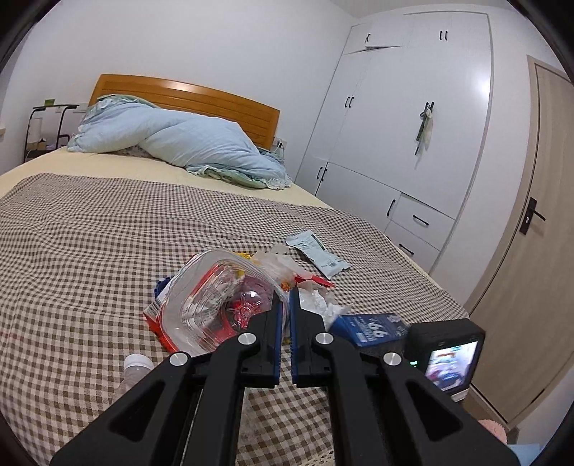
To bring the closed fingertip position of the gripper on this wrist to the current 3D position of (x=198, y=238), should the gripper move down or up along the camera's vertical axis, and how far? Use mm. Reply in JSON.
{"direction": "up", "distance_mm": 41}

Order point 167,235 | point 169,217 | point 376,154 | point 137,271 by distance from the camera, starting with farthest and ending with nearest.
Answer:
point 376,154 → point 169,217 → point 167,235 → point 137,271

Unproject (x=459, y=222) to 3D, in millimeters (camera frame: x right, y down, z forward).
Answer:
(966, -102, 937)

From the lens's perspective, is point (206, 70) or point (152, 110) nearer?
point (152, 110)

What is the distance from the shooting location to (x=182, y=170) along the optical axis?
3.275ft

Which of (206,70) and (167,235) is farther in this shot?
(206,70)

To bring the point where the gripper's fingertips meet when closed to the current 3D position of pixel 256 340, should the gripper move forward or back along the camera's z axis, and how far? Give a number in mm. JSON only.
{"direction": "back", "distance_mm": 52}

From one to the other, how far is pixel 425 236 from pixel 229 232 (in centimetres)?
114.3

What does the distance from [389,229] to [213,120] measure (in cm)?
128.5

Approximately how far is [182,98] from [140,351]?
1.902m

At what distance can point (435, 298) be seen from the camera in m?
0.570

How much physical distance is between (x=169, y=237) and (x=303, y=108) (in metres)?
2.119

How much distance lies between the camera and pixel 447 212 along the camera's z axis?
39.22 inches

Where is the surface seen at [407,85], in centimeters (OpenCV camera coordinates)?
(91.4, -116.0, 114.5)

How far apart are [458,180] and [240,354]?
136.8cm

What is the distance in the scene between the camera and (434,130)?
1.020 meters

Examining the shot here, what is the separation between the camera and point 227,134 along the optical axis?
3.527 ft

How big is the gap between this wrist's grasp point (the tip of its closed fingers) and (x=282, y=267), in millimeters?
224

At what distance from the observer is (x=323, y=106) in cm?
201.4

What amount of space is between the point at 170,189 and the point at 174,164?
1.556 feet

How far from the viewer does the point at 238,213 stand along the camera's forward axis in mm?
673

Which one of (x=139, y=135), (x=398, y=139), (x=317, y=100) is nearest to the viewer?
(x=139, y=135)

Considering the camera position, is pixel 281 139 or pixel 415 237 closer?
pixel 415 237

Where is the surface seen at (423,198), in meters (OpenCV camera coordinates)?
(0.844, -0.258, 1.130)

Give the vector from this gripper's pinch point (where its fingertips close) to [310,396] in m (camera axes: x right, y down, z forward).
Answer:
(0.029, 0.138, 0.070)

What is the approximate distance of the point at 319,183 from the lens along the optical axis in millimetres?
2003

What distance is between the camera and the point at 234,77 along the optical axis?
154.0cm
